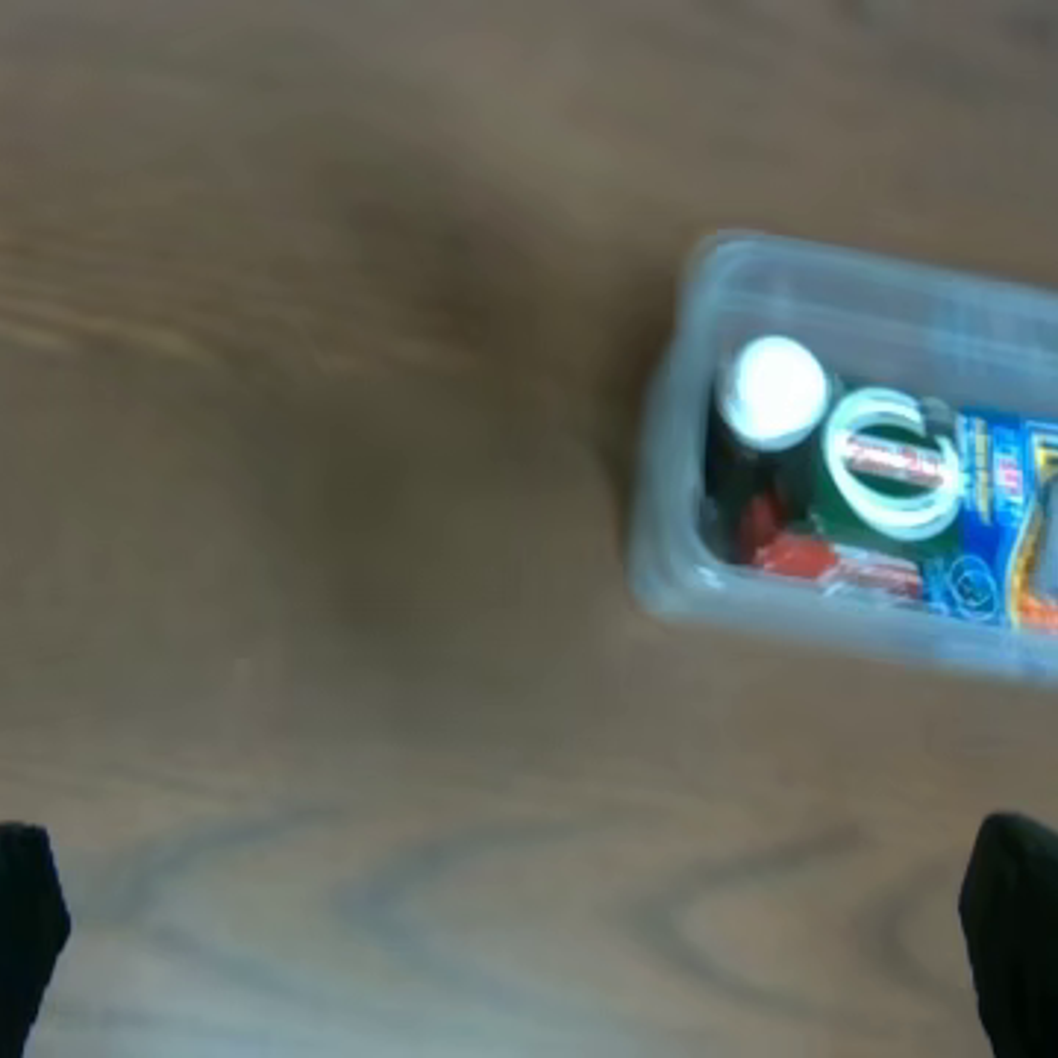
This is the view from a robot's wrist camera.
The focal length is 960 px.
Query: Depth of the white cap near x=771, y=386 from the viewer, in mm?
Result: 312 mm.
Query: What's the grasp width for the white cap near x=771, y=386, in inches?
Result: 1.4 in.
